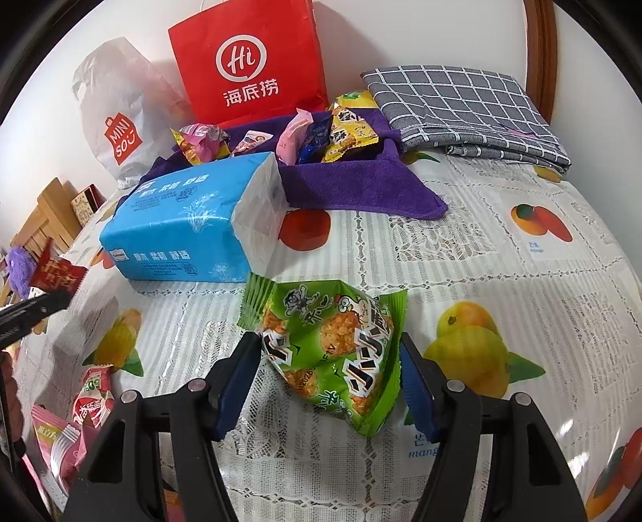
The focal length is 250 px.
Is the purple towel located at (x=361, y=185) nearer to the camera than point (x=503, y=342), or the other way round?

point (x=503, y=342)

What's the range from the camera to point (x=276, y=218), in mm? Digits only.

185

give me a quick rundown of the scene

A table with a fruit-print cover holds a green snack bag in front of the gripper, with a blue tissue pack and a purple towel behind it. Small colorful packets sit on the towel and along the left side. A red paper bag, a white plastic bag and a folded checkered cloth are at the back.

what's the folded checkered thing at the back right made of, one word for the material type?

Fabric

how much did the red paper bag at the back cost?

can't tell from the photo

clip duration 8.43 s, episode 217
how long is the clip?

8.43 s

